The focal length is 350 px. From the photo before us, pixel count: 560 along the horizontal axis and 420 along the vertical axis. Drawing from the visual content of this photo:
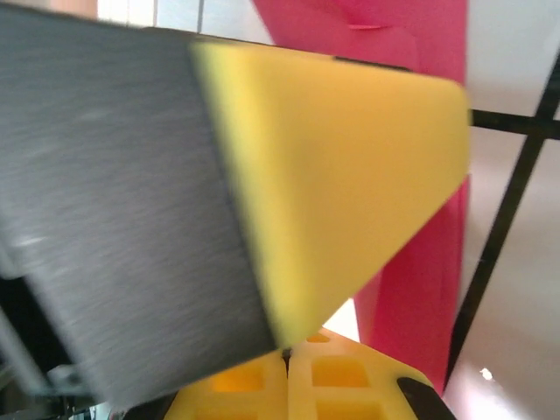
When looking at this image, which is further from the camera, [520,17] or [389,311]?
[389,311]

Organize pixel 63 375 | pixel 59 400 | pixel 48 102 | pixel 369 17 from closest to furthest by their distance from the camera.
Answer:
pixel 48 102, pixel 63 375, pixel 369 17, pixel 59 400

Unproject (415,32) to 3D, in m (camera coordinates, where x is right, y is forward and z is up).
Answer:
(0.038, 0.097, 0.051)

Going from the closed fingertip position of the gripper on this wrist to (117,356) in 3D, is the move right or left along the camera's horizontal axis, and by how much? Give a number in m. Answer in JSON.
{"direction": "left", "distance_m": 0.020}

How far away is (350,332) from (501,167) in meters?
0.075

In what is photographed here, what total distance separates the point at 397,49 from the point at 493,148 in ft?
0.136

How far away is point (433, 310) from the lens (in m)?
0.098

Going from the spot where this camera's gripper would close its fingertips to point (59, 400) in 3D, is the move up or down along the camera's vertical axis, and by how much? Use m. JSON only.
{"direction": "down", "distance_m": 0.165}

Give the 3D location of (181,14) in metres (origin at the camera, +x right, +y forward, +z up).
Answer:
(-0.069, 0.241, 0.140)

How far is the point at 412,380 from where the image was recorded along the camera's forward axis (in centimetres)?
6.1

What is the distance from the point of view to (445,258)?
9.4cm

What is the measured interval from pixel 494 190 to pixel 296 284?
0.223ft

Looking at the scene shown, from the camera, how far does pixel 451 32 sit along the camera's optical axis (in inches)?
3.47

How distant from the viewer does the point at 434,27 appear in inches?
3.61

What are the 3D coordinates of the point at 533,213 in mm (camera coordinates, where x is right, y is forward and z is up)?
(57, 76, 0)

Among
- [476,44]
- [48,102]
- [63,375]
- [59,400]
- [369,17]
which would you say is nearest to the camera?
[48,102]

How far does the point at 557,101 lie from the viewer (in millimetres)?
72

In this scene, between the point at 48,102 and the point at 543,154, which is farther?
the point at 543,154

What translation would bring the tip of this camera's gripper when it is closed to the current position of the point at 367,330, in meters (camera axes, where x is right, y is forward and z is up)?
(0.028, 0.026, -0.006)

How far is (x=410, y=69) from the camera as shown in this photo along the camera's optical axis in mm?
99

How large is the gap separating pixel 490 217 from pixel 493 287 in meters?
0.017

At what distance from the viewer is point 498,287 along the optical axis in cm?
8.3

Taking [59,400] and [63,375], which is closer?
[63,375]

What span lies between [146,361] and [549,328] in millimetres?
83

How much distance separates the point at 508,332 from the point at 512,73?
61 millimetres

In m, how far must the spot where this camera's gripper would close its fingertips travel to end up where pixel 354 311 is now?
0.039

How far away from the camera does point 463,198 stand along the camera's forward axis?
89mm
